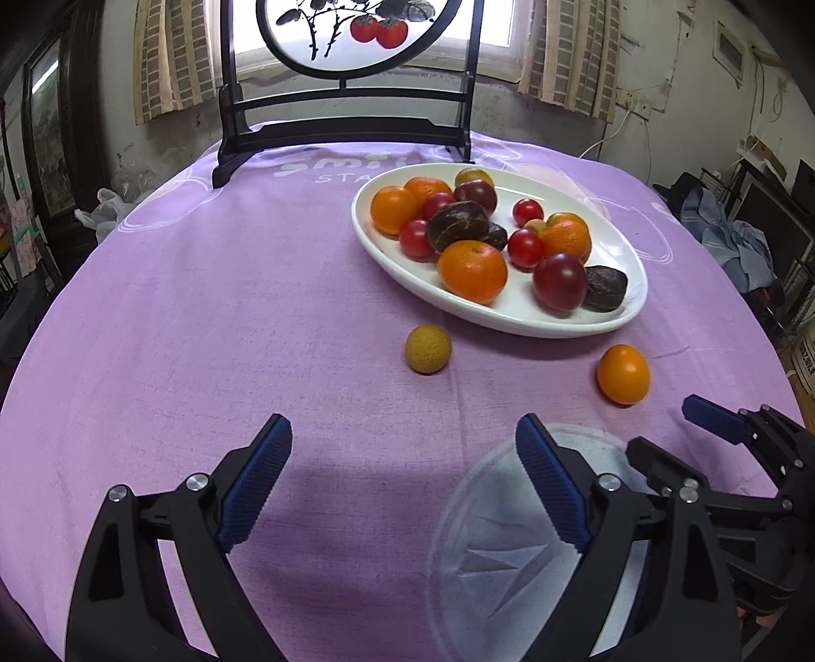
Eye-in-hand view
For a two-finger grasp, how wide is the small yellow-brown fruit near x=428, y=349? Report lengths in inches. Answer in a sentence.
That'd be about 1.0 inches.
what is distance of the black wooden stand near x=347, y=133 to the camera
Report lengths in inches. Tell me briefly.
14.7 inches.
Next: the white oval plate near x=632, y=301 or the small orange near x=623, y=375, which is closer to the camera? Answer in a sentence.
It looks like the small orange is nearer.
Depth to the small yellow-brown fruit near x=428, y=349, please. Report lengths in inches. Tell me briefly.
About 6.3 inches.
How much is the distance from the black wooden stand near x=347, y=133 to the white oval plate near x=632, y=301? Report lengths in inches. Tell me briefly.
About 16.0 inches apart.
